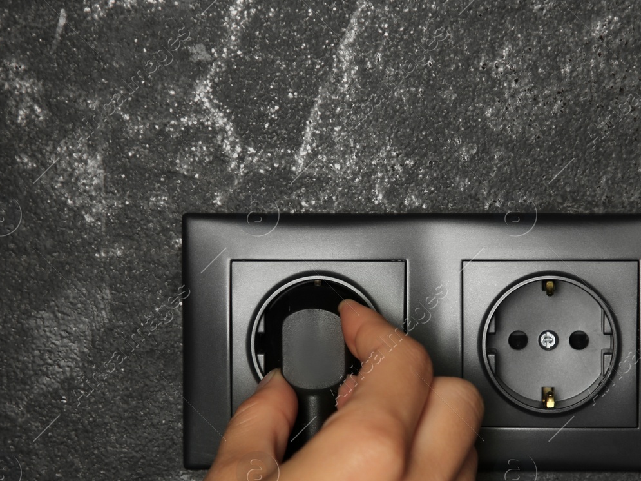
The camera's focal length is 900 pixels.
Where along the depth axis is the black plug at (308, 347), counting from the camera? (Unit: centimeters) No need to be exact.
Answer:
26
Estimate the distance between the camera and the spot at pixel (583, 217). (Unit: centimeters) No need to be exact.
Answer:
27
Estimate how far from the lens the spot at pixel (573, 200) is. (Unit: centimeters) No need to be exact.
Answer:
28
How far does the spot at pixel (201, 236) lie from the point of view of this shot? (Unit: centimeters) No need to be exact.
Answer:
27
Please compute the straight-line distance between the spot at pixel (573, 200) and the black plug at (308, 347). (Unit: centimeters) No need to be exact.
Answer:
9
